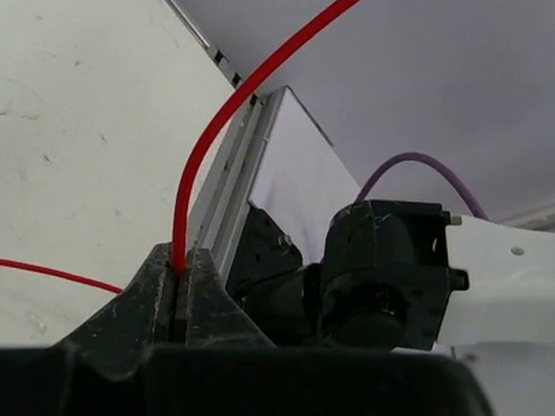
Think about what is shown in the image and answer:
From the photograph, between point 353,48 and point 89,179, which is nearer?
point 89,179

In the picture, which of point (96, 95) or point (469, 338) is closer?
point (469, 338)

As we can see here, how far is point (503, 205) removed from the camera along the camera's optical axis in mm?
666

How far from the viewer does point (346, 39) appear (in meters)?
0.556

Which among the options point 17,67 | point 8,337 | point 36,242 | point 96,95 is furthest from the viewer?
point 96,95

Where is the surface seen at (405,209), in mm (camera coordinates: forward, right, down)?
(333, 75, 1)

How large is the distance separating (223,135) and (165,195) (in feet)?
0.361

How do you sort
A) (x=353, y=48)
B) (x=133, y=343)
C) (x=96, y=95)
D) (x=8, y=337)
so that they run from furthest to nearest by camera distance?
(x=353, y=48) > (x=96, y=95) > (x=8, y=337) > (x=133, y=343)

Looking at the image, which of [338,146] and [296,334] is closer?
[296,334]

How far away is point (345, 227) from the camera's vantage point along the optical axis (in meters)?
0.335

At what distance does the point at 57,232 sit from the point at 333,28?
1.216 feet

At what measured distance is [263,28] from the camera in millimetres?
553

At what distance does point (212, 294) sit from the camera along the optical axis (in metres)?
0.106

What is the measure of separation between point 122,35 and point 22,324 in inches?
9.43

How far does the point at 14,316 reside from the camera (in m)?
0.251

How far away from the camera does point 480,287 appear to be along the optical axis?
0.986 feet

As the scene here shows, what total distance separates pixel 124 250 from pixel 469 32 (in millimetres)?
394

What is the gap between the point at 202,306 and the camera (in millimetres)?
99

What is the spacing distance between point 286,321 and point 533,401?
42.3 cm

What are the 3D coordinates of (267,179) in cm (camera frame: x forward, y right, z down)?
(50.1, -1.1, -2.7)

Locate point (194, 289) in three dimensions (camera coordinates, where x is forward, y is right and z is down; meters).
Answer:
(0.109, -0.017, 0.016)

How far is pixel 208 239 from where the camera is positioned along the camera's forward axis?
0.408 m

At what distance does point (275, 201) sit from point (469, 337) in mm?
224
